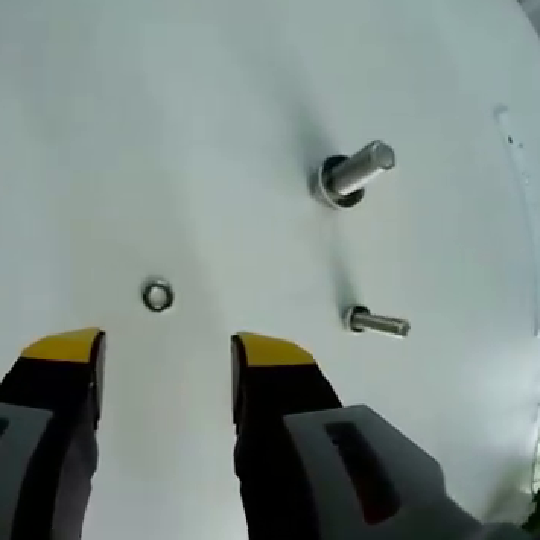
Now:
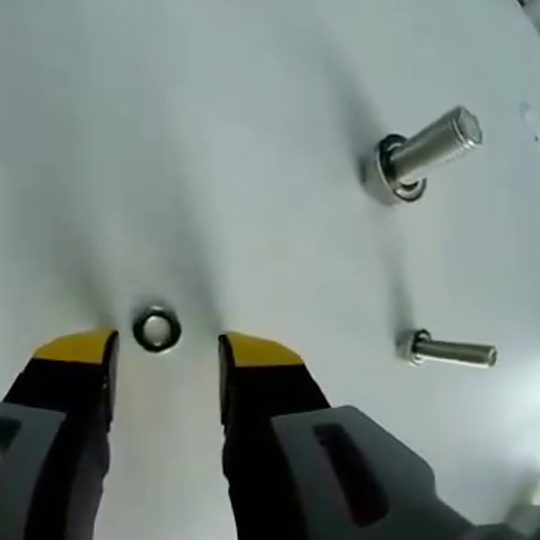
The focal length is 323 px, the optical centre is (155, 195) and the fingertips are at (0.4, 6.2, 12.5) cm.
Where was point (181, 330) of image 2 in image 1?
[174, 297]
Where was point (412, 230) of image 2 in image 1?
[353, 230]
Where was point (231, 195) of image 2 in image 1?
[208, 205]
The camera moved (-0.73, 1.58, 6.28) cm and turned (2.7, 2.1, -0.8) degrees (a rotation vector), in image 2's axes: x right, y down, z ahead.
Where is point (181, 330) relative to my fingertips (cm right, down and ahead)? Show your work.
In image 1: (174, 297)
Lens distortion: too large to triangulate
Depth ≈ 12.4 cm
Right of the camera ≈ 1.1 cm
Down from the camera ≈ 5.5 cm
From the fingertips = (right, down, depth) - fingertips = (1.1, 5.5, 12.4) - (0.4, 6.2, 12.5) = (0.7, -0.7, -0.1) cm
Would closing now pinch that exact spot? yes
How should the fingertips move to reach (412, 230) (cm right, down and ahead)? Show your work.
In image 1: (353, 230)
Lens distortion: too large to triangulate
Depth ≈ 13.4 cm
Right of the camera ≈ 14.0 cm
Down from the camera ≈ 1.9 cm
From the fingertips = (right, down, depth) - fingertips = (14.0, 1.9, 13.4) - (0.4, 6.2, 12.5) = (13.6, -4.3, 0.9) cm
Would closing now pinch that exact spot? no
